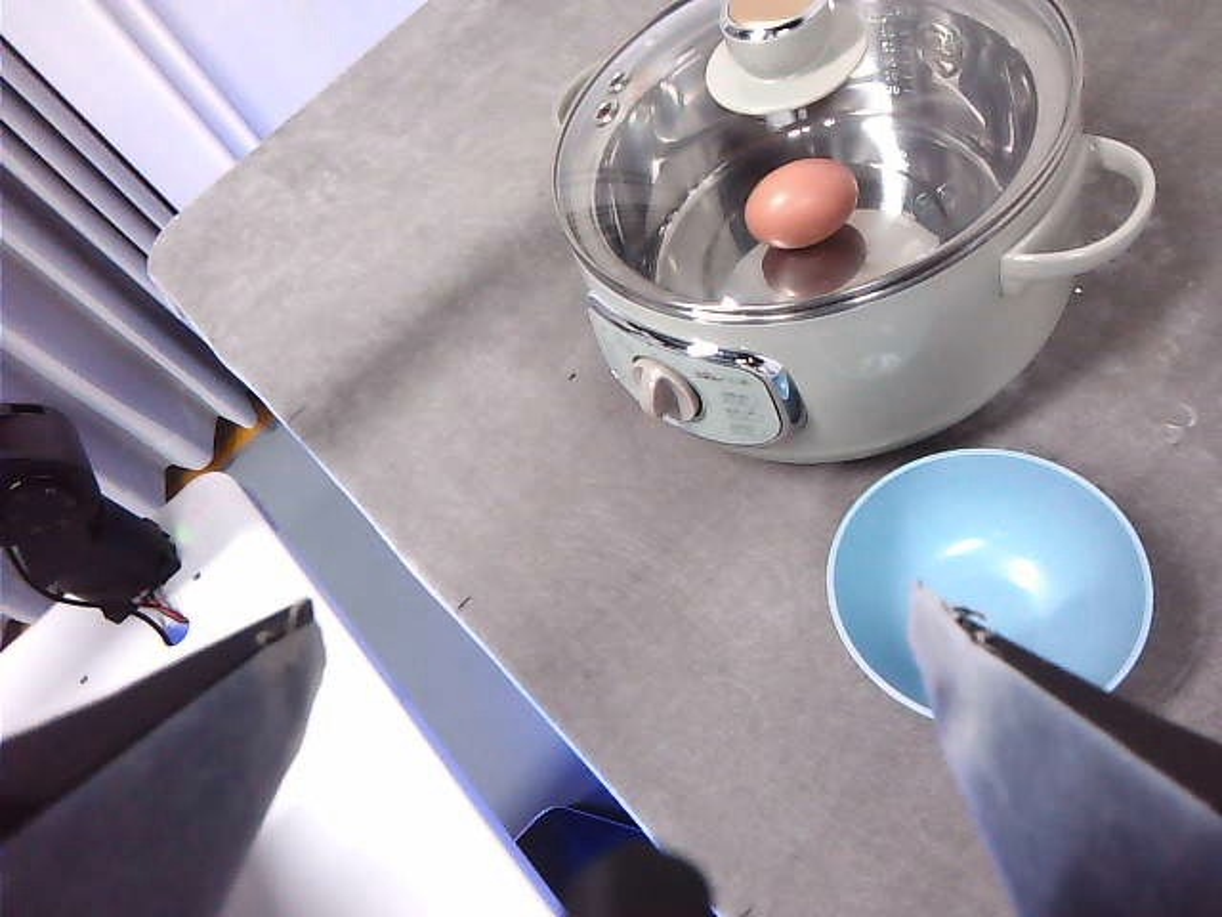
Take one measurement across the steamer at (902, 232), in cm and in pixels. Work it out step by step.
Real size ≈ 23.8 cm
Edge pixels: (564, 232), (1140, 232)
Size in the image = 1140 - 564 = 576 px
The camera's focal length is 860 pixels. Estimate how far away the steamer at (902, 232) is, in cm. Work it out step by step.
Depth = focal length × real size / size in the image = 860 × 23.8 / 576 = 35.5 cm
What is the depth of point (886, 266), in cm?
46.8
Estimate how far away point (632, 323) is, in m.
0.386
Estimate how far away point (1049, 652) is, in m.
0.359
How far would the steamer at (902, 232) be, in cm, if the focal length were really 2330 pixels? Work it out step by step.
Depth = focal length × real size / size in the image = 2330 × 23.8 / 576 = 96.3 cm
